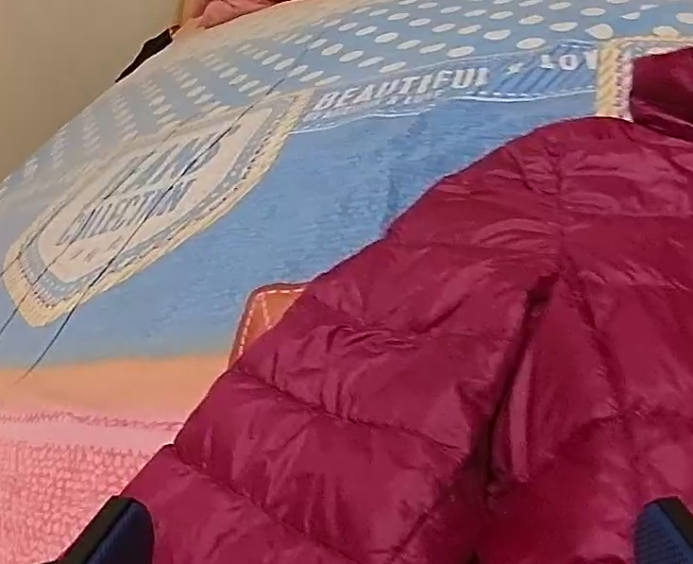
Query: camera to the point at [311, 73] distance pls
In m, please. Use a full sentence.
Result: In camera coordinates, the point at [311, 73] has a depth of 0.633 metres.
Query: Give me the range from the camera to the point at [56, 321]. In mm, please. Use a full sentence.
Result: The distance between the lens and the point at [56, 321] is 390 millimetres.
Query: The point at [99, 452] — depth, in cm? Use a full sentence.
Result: The point at [99, 452] is at a depth of 26.8 centimetres.
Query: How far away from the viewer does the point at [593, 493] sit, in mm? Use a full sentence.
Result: From the viewpoint of this photo, the point at [593, 493] is 137 millimetres away.
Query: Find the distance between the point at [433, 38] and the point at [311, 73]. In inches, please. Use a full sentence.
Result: The distance separating the point at [433, 38] and the point at [311, 73] is roughly 5.6 inches.
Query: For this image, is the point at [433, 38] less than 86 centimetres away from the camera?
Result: yes
